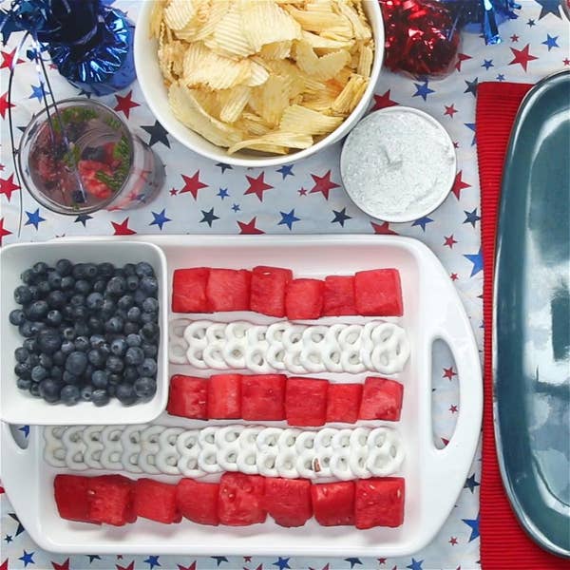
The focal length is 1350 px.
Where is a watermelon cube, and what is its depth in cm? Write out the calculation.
Pixel: (269, 290)
Edges: (266, 313), (272, 267)
Apparent size = sqrt((272 - 266)^2 + (313 - 267)^2) = 46 px
Real size: about 3.3 cm
Distance = focal length * real size / apparent size = 1350 * 3.3 / 46 = 96.8 cm
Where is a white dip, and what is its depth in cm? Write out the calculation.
Pixel: (398, 164)
Edges: (344, 185), (452, 142)
Apparent size = sqrt((452 - 344)^2 + (185 - 142)^2) = 116 px
Real size: about 8.0 cm
Distance = focal length * real size / apparent size = 1350 * 8.0 / 116 = 93.1 cm
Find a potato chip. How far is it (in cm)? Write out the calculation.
Pixel: (200, 118)
Edges: (168, 92), (236, 143)
Apparent size = sqrt((236 - 168)^2 + (143 - 92)^2) = 85 px
Real size: about 5.4 cm
Distance = focal length * real size / apparent size = 1350 * 5.4 / 85 = 85.8 cm
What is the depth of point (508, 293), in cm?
95.2
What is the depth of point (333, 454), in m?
0.951
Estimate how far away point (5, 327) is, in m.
0.913
